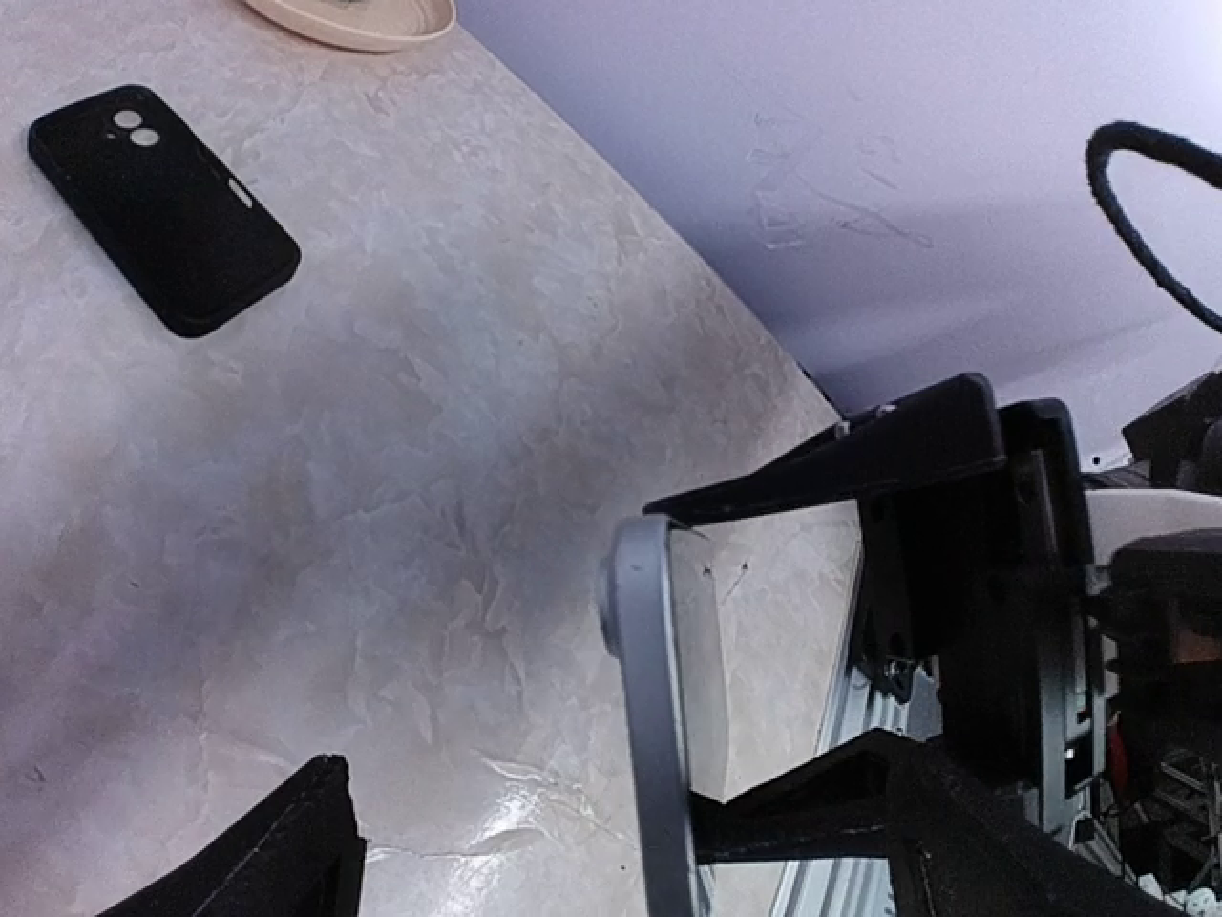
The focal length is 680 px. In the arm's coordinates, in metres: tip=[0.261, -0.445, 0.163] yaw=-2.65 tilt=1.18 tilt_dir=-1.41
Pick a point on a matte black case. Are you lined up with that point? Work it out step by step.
Matte black case: at (163, 207)
Spot straight below the gripper: (338, 821)
Gap right in the image ~ -0.144 m
Gap up in the image ~ 0.225 m
Image right, in the arm's axes = (cos(yaw), sin(yaw)) = (cos(-2.65), sin(-2.65)) = (-0.882, -0.472)
Image up, in the arm's axes = (-sin(yaw), cos(yaw)) = (0.472, -0.882)
Move = gap right * image right + gap up * image up = -0.144 * (-0.882, -0.472) + 0.225 * (0.472, -0.882) = (0.233, -0.130) m
New position = tip + move = (0.261, -0.445) + (0.233, -0.130) = (0.494, -0.575) m
Distance to move = sqrt(0.233**2 + (-0.130)**2) = 0.267 m
Lined up (within 0.02 m)? 0.267 >= 0.02, so no
